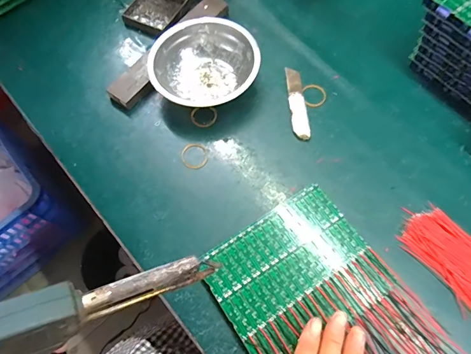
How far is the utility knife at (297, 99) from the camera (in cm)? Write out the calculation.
Opposite edges: (290, 68), (303, 140)
Physical span across the view: about 8.8 cm
Span in pixels = sqrt((303 - 290)^2 + (140 - 68)^2) = 73 px
Focal length: about 350 px
Depth = focal length * physical span / span in pixels = 350 * 8.8 / 73 = 42.2 cm
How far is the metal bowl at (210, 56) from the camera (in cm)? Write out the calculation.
Opposite edges: (147, 62), (260, 62)
Physical span across the view: about 13.9 cm
Span in pixels = 260 - 147 = 113 px
Depth = focal length * physical span / span in pixels = 350 * 13.9 / 113 = 43.1 cm
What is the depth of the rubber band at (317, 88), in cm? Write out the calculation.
Opposite edges: (302, 92), (326, 92)
Physical span across the view: about 2.8 cm
Span in pixels = 326 - 302 = 24 px
Depth = focal length * physical span / span in pixels = 350 * 2.8 / 24 = 40.8 cm
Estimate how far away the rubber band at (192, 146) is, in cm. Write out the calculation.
Opposite edges: (180, 156), (208, 156)
Physical span across the view: about 3.1 cm
Span in pixels = 208 - 180 = 28 px
Depth = focal length * physical span / span in pixels = 350 * 3.1 / 28 = 38.8 cm
